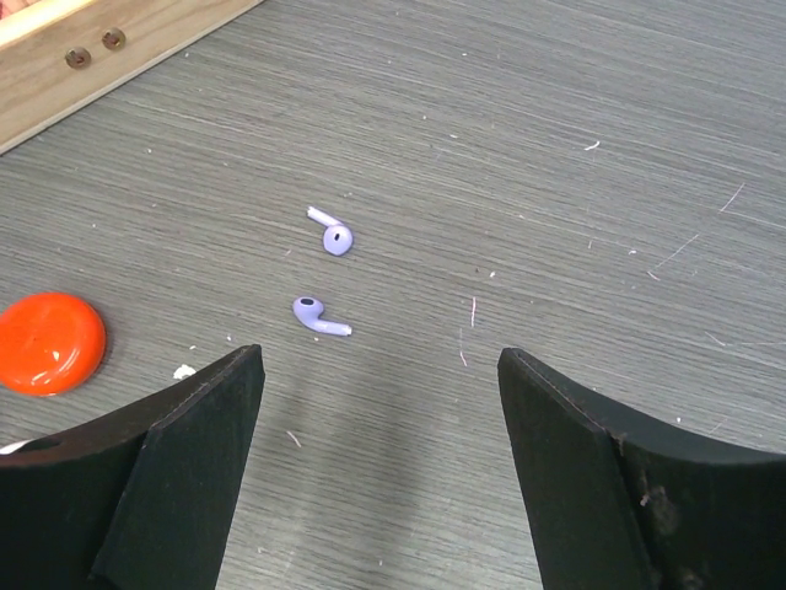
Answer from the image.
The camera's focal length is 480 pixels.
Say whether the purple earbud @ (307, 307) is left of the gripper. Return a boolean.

True

